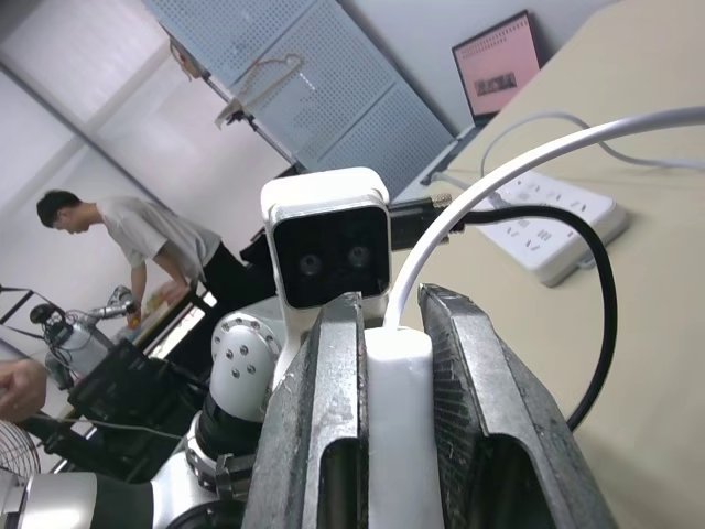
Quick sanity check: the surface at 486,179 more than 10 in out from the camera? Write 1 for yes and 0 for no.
0
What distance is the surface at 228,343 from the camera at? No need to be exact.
0.25 m
